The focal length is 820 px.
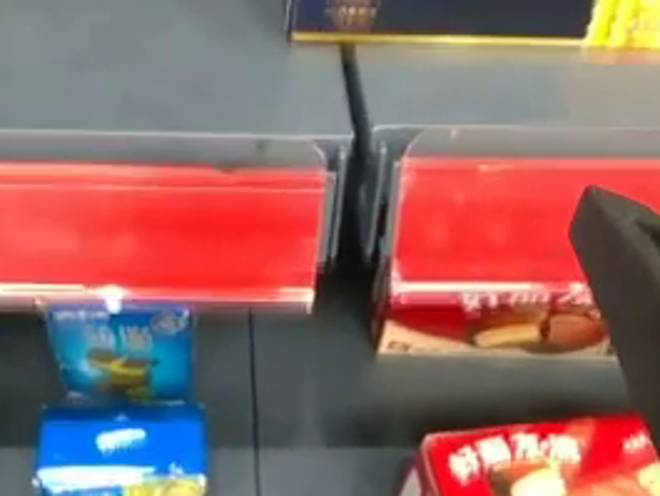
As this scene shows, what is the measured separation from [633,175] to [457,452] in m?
0.31

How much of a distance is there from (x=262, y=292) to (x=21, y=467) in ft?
1.41

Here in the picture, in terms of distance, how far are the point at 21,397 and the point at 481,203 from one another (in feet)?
1.62

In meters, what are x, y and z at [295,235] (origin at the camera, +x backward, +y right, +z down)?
(-0.238, -0.011, -0.004)

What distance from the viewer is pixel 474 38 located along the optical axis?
26.3 cm

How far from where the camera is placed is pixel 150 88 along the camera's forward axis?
0.24 meters

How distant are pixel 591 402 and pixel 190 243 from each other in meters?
0.52

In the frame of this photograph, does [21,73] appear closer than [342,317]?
Yes

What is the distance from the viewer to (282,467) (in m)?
0.62

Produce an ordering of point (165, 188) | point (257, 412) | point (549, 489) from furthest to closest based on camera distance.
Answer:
point (257, 412)
point (549, 489)
point (165, 188)

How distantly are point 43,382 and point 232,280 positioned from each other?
1.460ft

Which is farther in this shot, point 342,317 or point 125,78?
point 342,317

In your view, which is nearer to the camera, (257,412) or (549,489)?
(549,489)

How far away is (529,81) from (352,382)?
44.3cm

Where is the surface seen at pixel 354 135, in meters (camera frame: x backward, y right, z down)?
(-0.237, 0.006, -0.032)

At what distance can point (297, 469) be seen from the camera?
24.35 inches

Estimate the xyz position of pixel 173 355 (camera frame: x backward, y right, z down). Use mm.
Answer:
(-565, -112, 75)

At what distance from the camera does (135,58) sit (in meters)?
0.24

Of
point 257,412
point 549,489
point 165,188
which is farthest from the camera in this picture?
point 257,412

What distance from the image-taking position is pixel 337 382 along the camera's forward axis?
0.67 meters

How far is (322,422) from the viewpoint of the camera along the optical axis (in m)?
0.64

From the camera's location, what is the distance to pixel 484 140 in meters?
0.24

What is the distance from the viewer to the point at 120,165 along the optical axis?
22.5cm
